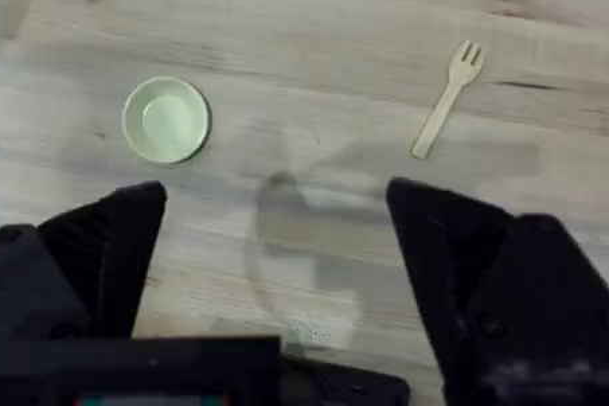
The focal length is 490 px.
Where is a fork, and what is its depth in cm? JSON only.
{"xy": [448, 97], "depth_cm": 43.4}
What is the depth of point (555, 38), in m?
0.431
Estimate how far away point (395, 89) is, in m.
0.441
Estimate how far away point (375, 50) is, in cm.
44.3
